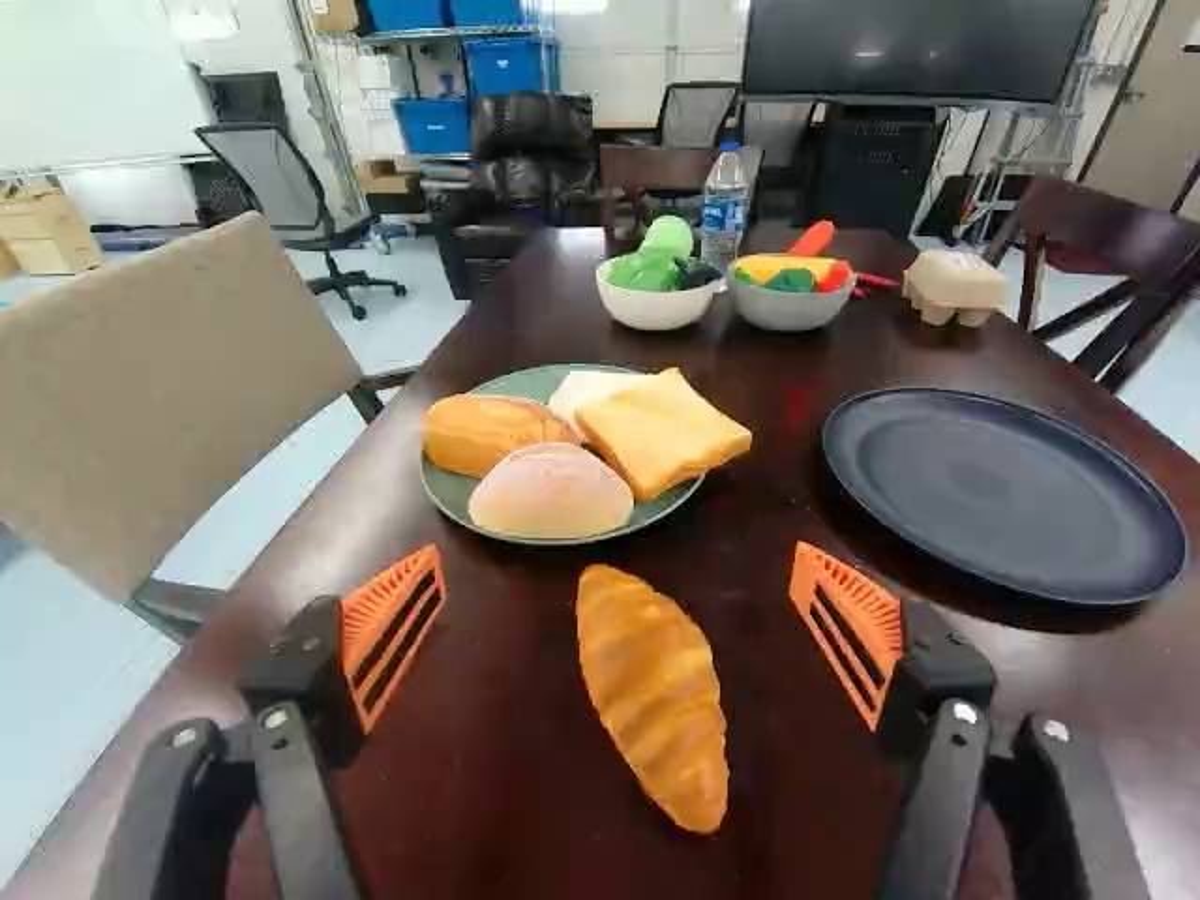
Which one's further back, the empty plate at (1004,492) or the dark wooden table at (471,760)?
The empty plate.

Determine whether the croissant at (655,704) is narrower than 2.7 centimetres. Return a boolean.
False

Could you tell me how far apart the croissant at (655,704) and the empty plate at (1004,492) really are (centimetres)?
35.3 centimetres.

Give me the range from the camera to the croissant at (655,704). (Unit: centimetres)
20.6 centimetres.

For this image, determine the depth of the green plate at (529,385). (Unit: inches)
19.0 inches.

